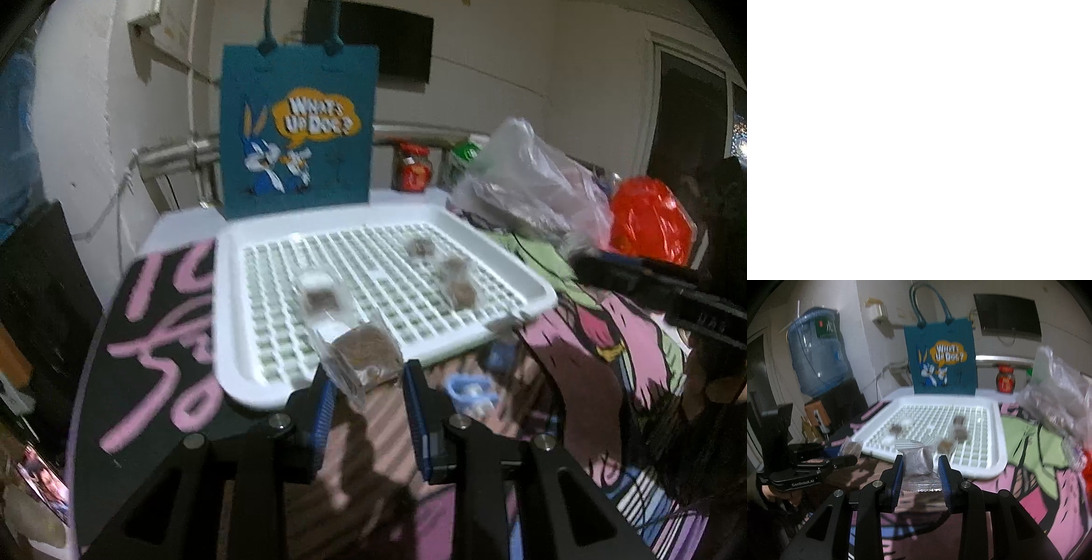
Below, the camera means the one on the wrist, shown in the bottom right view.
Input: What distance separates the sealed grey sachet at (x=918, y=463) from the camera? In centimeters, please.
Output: Around 12.3 centimeters.
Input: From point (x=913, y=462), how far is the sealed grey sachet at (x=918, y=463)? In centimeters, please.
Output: Around 0.6 centimeters.
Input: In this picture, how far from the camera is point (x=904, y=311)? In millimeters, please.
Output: Around 677 millimeters.
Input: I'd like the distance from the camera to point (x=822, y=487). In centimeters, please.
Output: Around 20.7 centimeters.
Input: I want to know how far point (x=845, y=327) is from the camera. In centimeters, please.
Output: Around 46.5 centimeters.
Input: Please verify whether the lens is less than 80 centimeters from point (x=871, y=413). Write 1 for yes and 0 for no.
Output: 1
